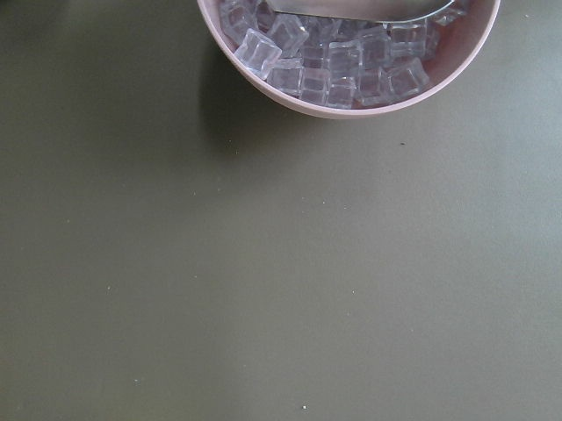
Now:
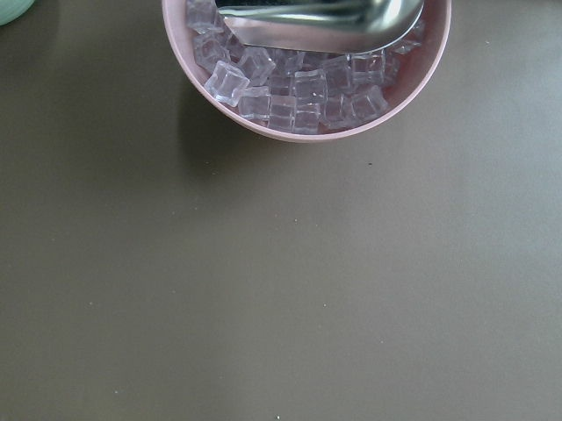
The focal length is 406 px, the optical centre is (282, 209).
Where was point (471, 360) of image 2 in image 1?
[504, 349]
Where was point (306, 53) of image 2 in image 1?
[342, 21]
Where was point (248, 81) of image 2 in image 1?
[280, 51]
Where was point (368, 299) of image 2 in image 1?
[398, 286]
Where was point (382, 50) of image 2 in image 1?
[425, 19]
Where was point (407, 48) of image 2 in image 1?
[448, 19]
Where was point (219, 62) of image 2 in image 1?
[249, 30]
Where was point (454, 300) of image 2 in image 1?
[487, 287]
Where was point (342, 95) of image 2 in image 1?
[380, 68]
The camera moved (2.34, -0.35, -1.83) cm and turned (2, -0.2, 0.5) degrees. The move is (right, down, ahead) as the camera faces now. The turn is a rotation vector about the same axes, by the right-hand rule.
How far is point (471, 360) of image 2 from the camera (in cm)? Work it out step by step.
Match in image 1: (504, 349)
Lens distortion: small
Corrected for the turn = (504, 349) rotated by (-2, 0.2, -0.5) degrees = (510, 363)
Disparity in x = 510 - 471 = 39 px
Pixels from centre = 510 - 282 = 228 px
Depth = (focal length * move right - pixels from centre * move ahead) / disparity = (406 * 2.34 - 228 * (-1.83)) / 39 = (950.04 - (-417.24)) / 39 = 1367.28 / 39 = 35.1 cm
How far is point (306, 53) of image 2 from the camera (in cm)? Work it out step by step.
Match in image 1: (342, 21)
Lens distortion: small
Corrected for the turn = (342, 21) rotated by (-2, 0.2, -0.5) degrees = (341, 37)
Disparity in x = 341 - 306 = 35 px
Pixels from centre = 341 - 282 = 59 px
Depth = (focal length * move right - pixels from centre * move ahead) / disparity = (406 * 2.34 - 59 * (-1.83)) / 35 = (950.04 - (-107.97)) / 35 = 1058.01 / 35 = 30.2 cm
